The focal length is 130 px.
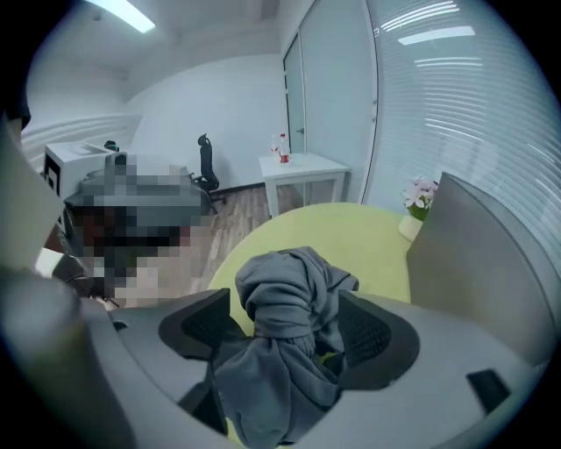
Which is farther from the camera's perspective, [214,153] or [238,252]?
[214,153]

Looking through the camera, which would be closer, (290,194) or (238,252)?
(238,252)

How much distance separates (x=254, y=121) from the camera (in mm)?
1968

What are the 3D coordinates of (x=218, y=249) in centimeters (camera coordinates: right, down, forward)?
(-69.4, 27.3, 139.6)

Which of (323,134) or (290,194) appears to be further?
(290,194)

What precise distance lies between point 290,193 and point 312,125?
1303 millimetres

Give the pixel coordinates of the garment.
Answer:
(285, 298)

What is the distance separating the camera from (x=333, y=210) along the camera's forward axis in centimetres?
49.1

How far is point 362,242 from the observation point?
0.35 m

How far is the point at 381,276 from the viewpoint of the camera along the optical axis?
26.3cm

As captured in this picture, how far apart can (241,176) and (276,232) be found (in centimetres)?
245.8

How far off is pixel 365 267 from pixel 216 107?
2.85m

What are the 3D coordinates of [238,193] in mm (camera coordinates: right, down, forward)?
(-843, -638, 2568)

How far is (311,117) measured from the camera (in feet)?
3.88

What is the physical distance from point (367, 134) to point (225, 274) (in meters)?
0.95

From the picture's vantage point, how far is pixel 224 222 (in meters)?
1.81

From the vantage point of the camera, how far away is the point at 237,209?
6.806ft

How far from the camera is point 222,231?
164.6 cm
